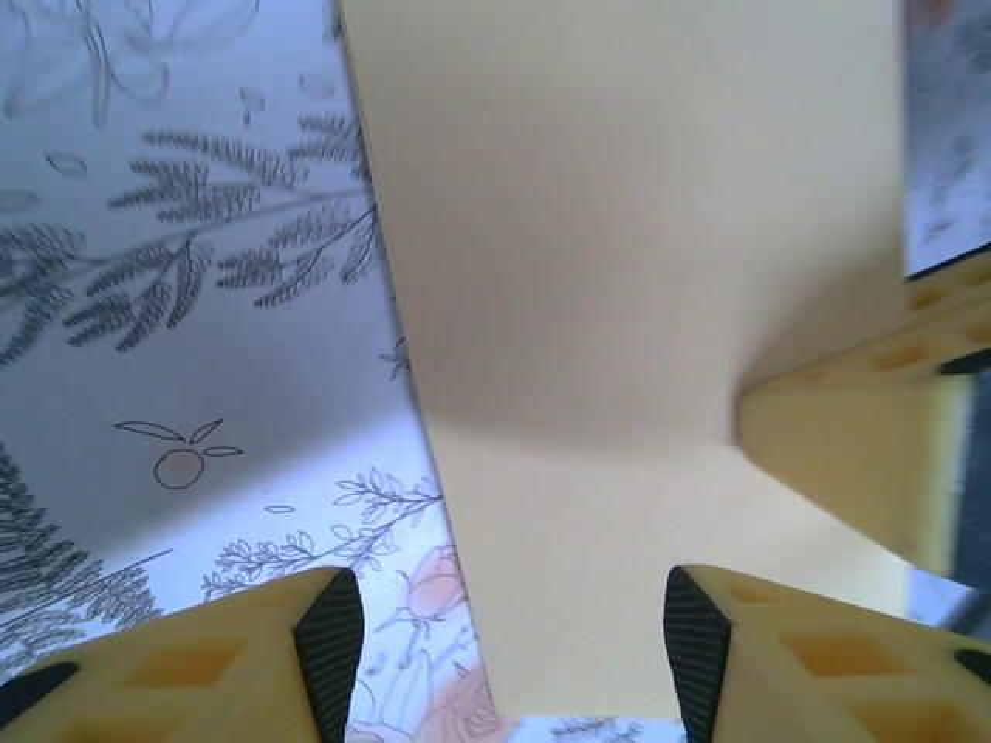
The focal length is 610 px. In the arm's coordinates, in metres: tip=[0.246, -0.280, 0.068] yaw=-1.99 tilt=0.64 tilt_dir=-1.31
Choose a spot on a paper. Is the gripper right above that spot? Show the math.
Paper: at (620, 279)
Where the gripper would land: (396, 509)
Error right in the image ≈ 0.036 m
Error up in the image ≈ 0.051 m
Image right, in the arm's axes = (cos(yaw), sin(yaw)) = (cos(-1.99), sin(-1.99)) = (-0.407, -0.913)
Image up, in the arm's axes = (-sin(yaw), cos(yaw)) = (0.913, -0.407)
Move = error right × image right + error up × image up = 0.036 × (-0.407, -0.913) + 0.051 × (0.913, -0.407) = (0.032, -0.054) m
New position = tip + move = (0.246, -0.280) + (0.032, -0.054) = (0.278, -0.334) m
Length of the move = √(0.032² + (-0.054)²) = 0.063 m
Lined up (within 0.02 m)? 0.063 ≥ 0.02, so no
